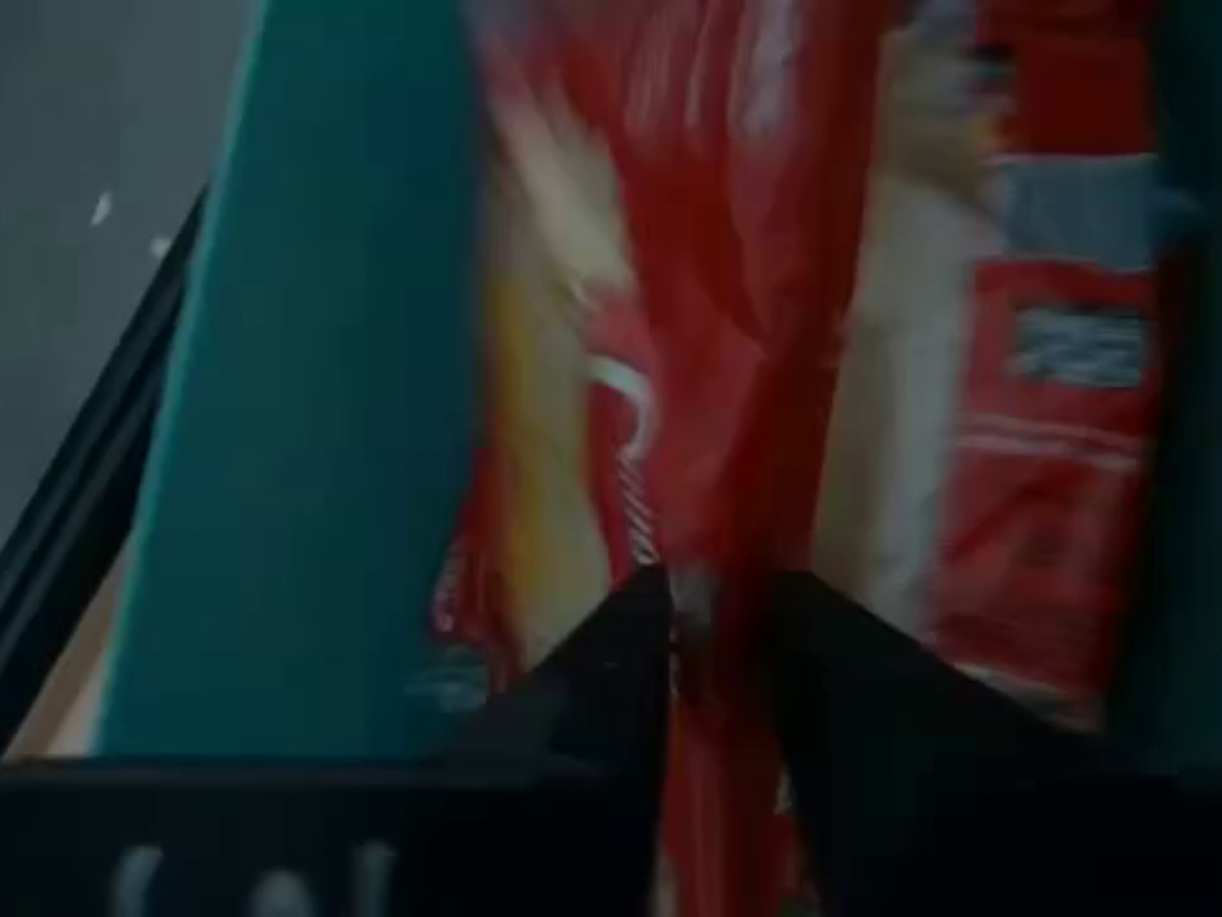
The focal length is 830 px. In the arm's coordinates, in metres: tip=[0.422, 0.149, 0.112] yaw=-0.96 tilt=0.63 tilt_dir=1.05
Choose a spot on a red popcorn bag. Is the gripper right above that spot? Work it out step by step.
Red popcorn bag: at (688, 551)
Going straight down, the gripper lands at: (731, 611)
Offset right in the picture: about -0.003 m
Offset up in the picture: about 0.007 m
Picture right, in the arm's axes = (cos(yaw), sin(yaw)) = (cos(-0.96), sin(-0.96)) = (0.574, -0.819)
Picture up, in the arm's axes = (-sin(yaw), cos(yaw)) = (0.819, 0.574)
Move = offset right * picture right + offset up * picture up = -0.003 * (0.574, -0.819) + 0.007 * (0.819, 0.574) = (0.004, 0.006) m
Target = tip + move = (0.422, 0.149) + (0.004, 0.006) = (0.426, 0.155) m
Distance to move = sqrt(0.004^2 + 0.006^2) = 0.007 m
Lined up (within 0.02 m)? 0.007 < 0.02, so yes
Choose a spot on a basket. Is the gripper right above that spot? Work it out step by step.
Basket: at (306, 383)
Going straight down, the gripper lands at: (731, 611)
Offset right in the picture: about -0.088 m
Offset up in the picture: about 0.046 m
Picture right, in the arm's axes = (cos(yaw), sin(yaw)) = (cos(-0.96), sin(-0.96)) = (0.574, -0.819)
Picture up, in the arm's axes = (-sin(yaw), cos(yaw)) = (0.819, 0.574)
Move = offset right * picture right + offset up * picture up = -0.088 * (0.574, -0.819) + 0.046 * (0.819, 0.574) = (-0.013, 0.098) m
Target = tip + move = (0.422, 0.149) + (-0.013, 0.098) = (0.409, 0.247) m
Distance to move = sqrt((-0.013)^2 + 0.098^2) = 0.099 m
Lined up (within 0.02 m)? 0.099 >= 0.02, so no
